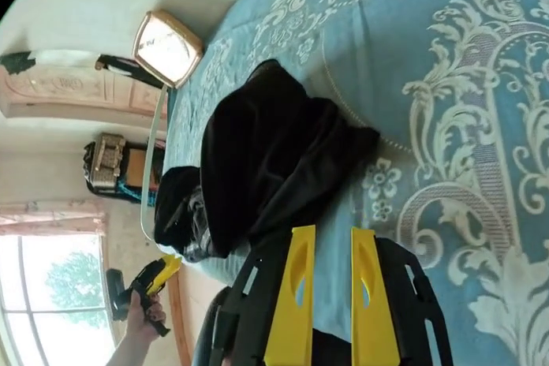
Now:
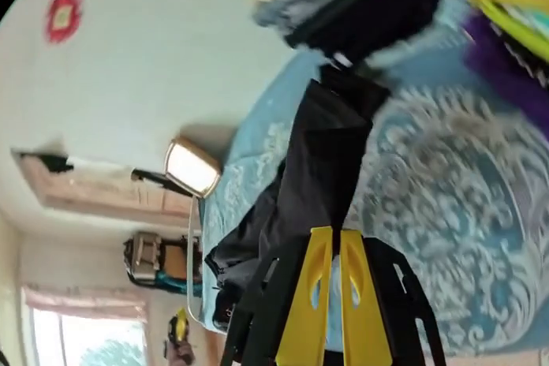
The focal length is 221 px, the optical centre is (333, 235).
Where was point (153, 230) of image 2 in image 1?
[117, 131]
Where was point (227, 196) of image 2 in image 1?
[204, 80]
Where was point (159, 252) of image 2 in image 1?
[122, 156]
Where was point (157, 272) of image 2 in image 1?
[117, 179]
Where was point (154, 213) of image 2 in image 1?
[121, 111]
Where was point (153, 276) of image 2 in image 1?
[113, 184]
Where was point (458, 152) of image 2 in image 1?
out of view
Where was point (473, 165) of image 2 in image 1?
out of view
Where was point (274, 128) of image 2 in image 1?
out of view
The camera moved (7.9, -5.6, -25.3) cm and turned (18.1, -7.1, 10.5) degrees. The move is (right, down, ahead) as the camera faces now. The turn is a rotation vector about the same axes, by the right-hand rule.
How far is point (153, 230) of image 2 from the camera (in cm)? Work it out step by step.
Match in image 1: (117, 131)
Lens distortion: too large to triangulate
Estimated depth ~ 214.4 cm
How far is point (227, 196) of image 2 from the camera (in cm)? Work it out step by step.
Match in image 1: (204, 80)
Lens distortion: too large to triangulate
Estimated depth ~ 108.0 cm
